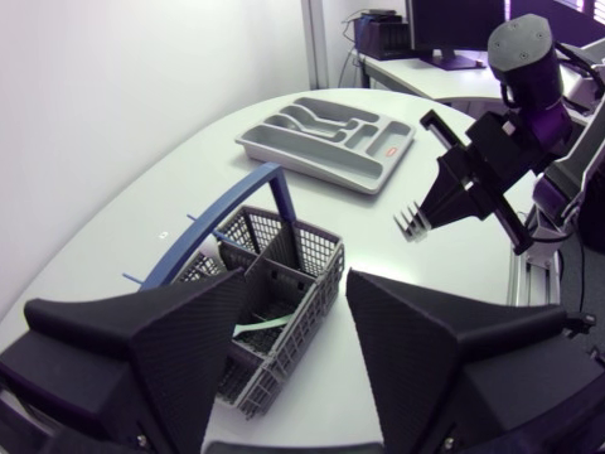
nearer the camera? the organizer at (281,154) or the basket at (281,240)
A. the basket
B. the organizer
A
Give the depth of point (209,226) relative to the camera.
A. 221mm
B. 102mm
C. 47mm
A
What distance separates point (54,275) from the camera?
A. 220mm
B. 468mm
B
